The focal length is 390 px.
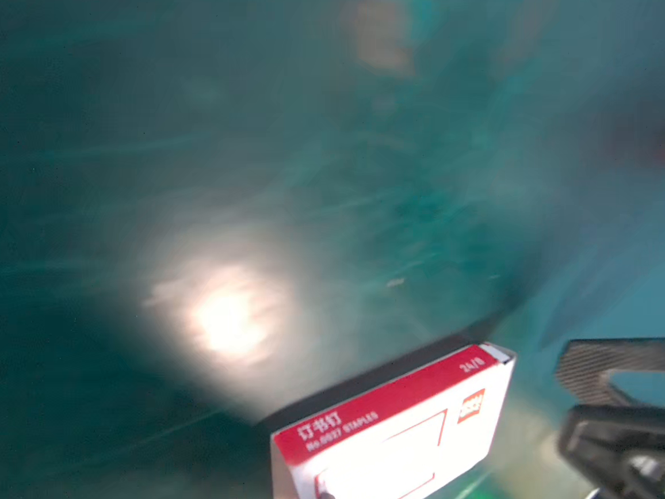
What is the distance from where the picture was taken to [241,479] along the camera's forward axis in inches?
3.17

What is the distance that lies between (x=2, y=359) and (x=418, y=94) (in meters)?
0.08

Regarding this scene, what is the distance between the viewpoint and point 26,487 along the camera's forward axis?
5.6cm

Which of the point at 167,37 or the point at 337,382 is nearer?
the point at 167,37

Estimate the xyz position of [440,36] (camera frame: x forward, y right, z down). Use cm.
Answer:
(7.3, 1.8, -3.4)

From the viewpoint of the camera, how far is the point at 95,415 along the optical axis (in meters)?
0.06

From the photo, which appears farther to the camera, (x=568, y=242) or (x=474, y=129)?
(x=568, y=242)

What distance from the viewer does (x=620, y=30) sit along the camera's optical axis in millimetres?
99

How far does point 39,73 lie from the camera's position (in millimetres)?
44

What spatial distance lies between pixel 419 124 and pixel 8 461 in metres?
0.09

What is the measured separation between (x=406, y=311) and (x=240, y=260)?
4.5cm

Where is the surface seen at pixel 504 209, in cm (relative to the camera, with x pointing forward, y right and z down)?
(9.9, 4.2, -0.8)

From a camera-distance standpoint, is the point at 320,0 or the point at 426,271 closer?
the point at 320,0

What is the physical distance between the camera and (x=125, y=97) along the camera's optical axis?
4.9 cm

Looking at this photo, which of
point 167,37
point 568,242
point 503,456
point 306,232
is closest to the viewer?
point 167,37

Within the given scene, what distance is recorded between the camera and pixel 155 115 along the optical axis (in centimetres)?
5.2

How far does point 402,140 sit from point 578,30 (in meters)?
0.05

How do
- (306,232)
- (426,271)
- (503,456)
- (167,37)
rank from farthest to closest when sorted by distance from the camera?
(503,456)
(426,271)
(306,232)
(167,37)

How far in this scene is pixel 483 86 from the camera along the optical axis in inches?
3.20

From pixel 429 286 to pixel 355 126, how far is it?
0.04m

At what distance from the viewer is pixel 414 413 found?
0.309 feet

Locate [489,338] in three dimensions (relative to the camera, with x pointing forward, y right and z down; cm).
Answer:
(11.9, 4.8, 2.6)

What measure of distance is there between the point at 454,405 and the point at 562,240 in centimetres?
5.7
